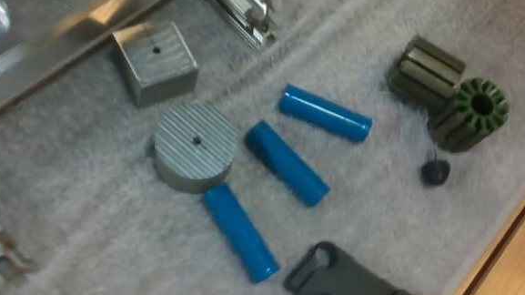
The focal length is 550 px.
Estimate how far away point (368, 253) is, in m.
0.37
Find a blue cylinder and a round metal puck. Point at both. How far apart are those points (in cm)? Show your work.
Blue cylinder: at (229, 216), depth ≈ 33.8 cm
Round metal puck: at (196, 138), depth ≈ 33.4 cm
Difference in the image plane ≈ 5.1 cm
Depth difference = 33.8 − 33.4 = 0.4 cm
Distance = √(difference in the image plane² + depth difference²) = √(5.1² + 0.4²) = 5.1 cm
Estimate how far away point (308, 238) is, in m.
0.36
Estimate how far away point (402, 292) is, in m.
0.35
